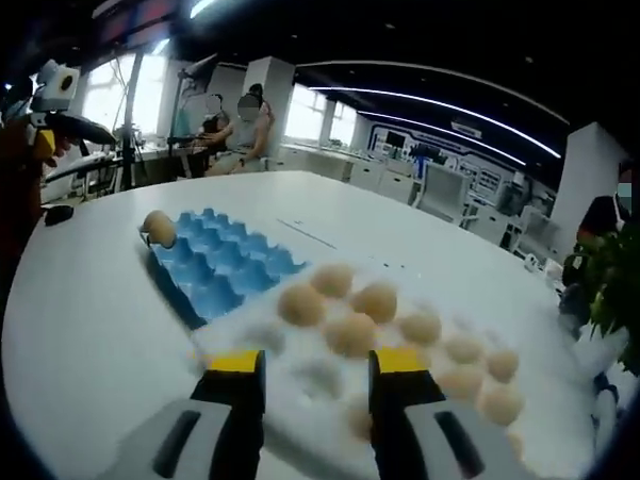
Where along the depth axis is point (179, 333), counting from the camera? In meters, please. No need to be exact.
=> Roughly 0.17 meters
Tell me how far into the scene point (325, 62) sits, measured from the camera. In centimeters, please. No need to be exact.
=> Roughly 340 centimeters
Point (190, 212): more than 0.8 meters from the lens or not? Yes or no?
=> No
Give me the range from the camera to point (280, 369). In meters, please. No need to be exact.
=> Roughly 0.14 meters
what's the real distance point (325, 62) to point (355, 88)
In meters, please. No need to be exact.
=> Roughly 1.48 meters
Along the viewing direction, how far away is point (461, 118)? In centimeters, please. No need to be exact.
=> Roughly 455 centimeters
